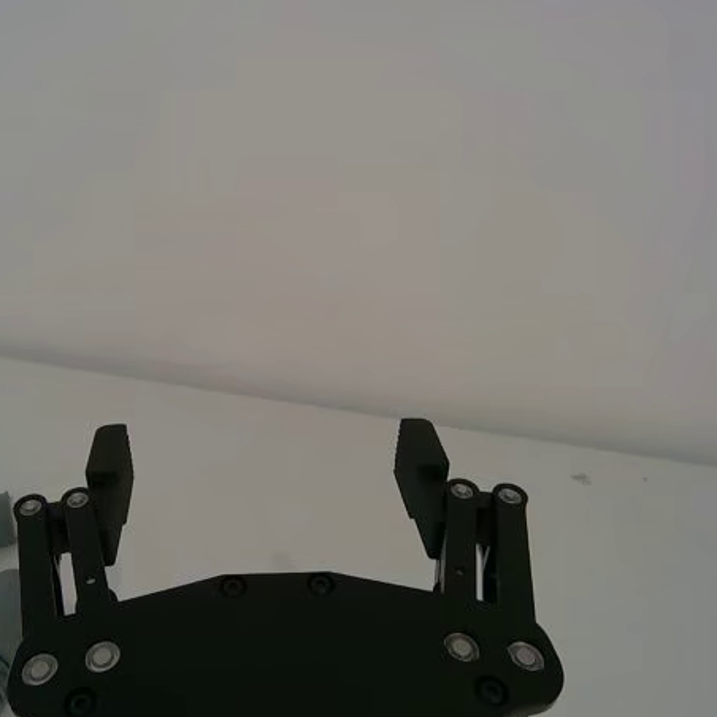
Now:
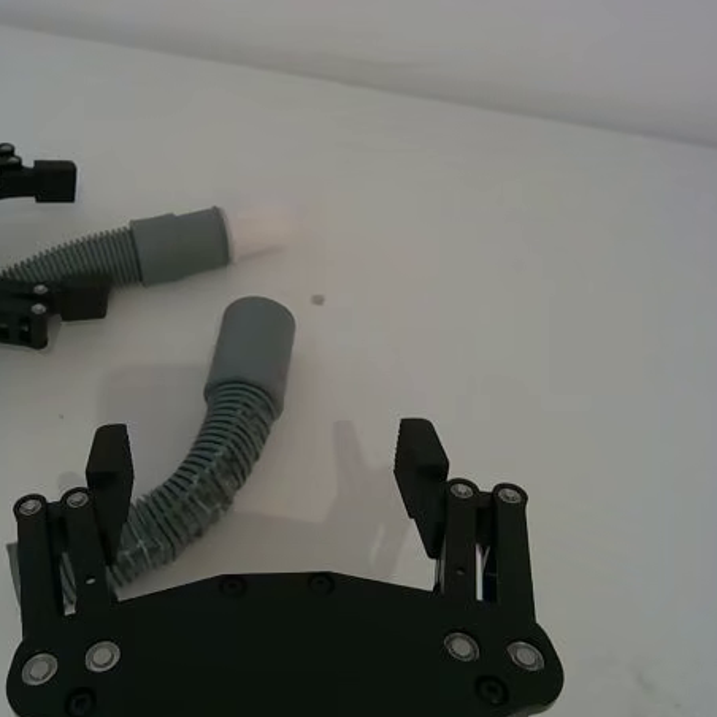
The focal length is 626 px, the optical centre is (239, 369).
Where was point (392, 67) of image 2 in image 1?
[194, 368]
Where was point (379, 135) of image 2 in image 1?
[168, 423]
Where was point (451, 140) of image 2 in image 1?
[227, 426]
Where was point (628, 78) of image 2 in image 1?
[366, 377]
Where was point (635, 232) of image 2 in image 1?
[368, 498]
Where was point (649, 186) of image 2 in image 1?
[384, 459]
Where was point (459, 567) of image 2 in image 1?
on the gripper
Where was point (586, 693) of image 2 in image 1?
out of view
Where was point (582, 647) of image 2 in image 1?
out of view
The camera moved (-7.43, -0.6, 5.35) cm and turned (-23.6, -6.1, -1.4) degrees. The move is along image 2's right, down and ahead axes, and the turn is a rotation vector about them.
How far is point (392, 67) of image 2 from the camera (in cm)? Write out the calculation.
Same point in image 1: (194, 368)
Lens distortion: small
With the camera's turn undone = (194, 368) rotated by (23.6, 6.1, 1.4) degrees = (264, 94)
Disparity in x = 264 - 392 = -128 px
Pixels from centre = 264 - 239 = 25 px
Depth = (focal length · move right - pixels from centre · move ahead) / disparity = (626 · (-7.43) - 25 · 5.35) / (-128) = (-4651.18 - 133.75) / (-128) = -4784.93 / (-128) = 37.4 cm
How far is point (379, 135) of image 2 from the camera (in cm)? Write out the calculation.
Same point in image 1: (168, 423)
Lens distortion: small
With the camera's turn undone = (168, 423) rotated by (23.6, 6.1, 1.4) degrees = (236, 157)
Disparity in x = 236 - 379 = -143 px
Pixels from centre = 236 - 239 = -3 px
Depth = (focal length · move right - pixels from centre · move ahead) / disparity = (626 · (-7.43) - (-3) · 5.35) / (-143) = (-4651.18 - (-16.05)) / (-143) = -4635.13 / (-143) = 32.4 cm
